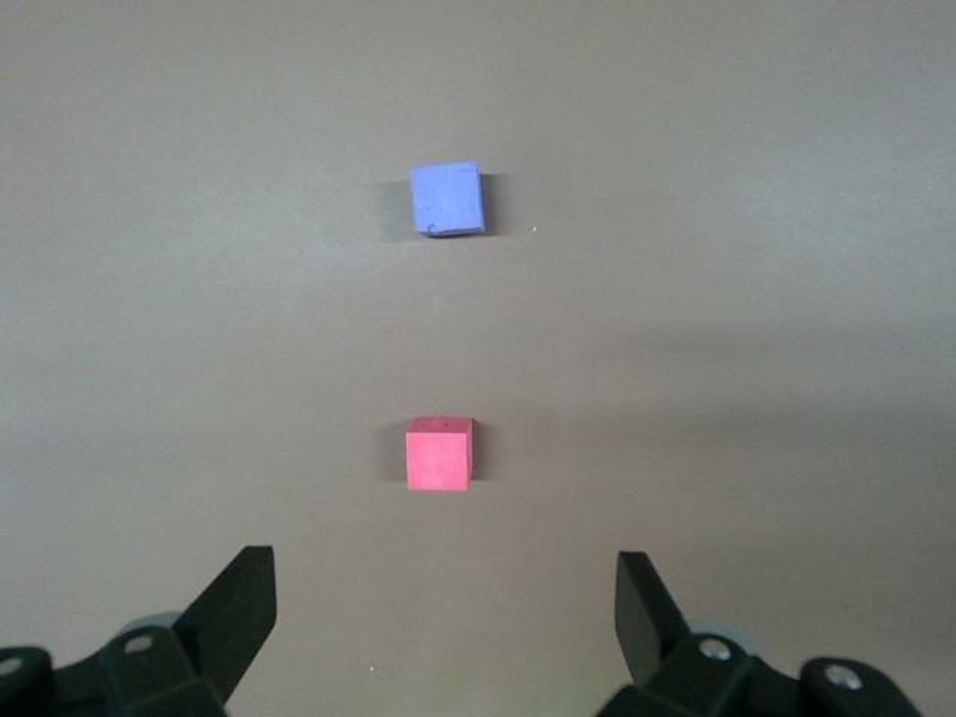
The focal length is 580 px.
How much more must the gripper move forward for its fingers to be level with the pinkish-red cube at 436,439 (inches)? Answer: The pinkish-red cube at 436,439: 15.7 inches.
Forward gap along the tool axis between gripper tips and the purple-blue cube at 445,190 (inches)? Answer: Looks like 15.0 inches.
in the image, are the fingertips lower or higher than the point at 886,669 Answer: In the image, the fingertips appear higher than the point at 886,669.
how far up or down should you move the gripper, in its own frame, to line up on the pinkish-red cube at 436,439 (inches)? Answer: Go 1.8 inches down.
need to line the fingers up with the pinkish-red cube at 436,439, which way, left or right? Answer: Left, judging by the image.
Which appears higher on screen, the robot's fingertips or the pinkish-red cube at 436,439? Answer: The pinkish-red cube at 436,439 is higher in the picture.
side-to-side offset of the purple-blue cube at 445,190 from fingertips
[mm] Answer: 24 millimeters to the left, roughly.
